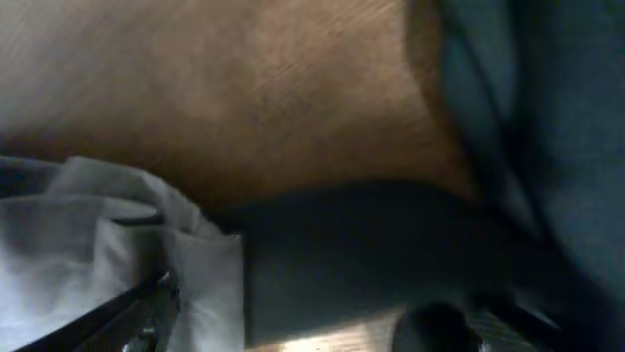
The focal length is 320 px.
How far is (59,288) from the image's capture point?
4.65 inches

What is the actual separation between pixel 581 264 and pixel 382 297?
53 millimetres

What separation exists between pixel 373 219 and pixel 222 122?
59mm

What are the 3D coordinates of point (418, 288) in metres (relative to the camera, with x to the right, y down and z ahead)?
(0.033, 0.034, 0.095)

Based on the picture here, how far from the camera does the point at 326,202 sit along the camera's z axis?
0.101m

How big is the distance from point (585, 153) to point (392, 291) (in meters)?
0.062

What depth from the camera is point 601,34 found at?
0.064m

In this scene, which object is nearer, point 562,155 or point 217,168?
point 562,155

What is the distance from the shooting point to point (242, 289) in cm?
11.4

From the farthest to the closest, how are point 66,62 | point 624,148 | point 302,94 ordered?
1. point 66,62
2. point 302,94
3. point 624,148

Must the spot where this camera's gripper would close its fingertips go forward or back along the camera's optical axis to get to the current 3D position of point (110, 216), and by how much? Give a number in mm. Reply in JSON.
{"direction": "forward", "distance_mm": 20}

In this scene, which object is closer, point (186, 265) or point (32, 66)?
point (186, 265)

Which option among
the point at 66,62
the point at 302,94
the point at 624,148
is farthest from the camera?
the point at 66,62

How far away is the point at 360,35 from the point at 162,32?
67 mm

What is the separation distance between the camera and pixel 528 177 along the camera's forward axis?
80 millimetres

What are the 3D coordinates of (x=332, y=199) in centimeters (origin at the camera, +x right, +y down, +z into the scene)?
(0.7, 0.8, 10.0)

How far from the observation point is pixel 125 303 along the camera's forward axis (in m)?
0.072

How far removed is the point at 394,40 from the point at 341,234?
0.058 m

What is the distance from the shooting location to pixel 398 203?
0.093 metres

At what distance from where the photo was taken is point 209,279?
0.111 meters

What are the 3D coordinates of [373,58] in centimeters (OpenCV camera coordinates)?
(1.7, -3.2, 8.6)

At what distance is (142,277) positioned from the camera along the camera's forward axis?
0.109 meters

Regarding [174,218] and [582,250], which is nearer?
[582,250]

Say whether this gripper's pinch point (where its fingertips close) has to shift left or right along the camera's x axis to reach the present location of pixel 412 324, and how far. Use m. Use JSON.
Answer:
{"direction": "right", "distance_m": 0.033}

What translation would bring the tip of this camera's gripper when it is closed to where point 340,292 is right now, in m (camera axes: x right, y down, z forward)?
(0.010, 0.004, 0.009)

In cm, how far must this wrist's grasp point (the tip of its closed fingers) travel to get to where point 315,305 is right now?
1.6

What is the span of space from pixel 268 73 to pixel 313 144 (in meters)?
0.026
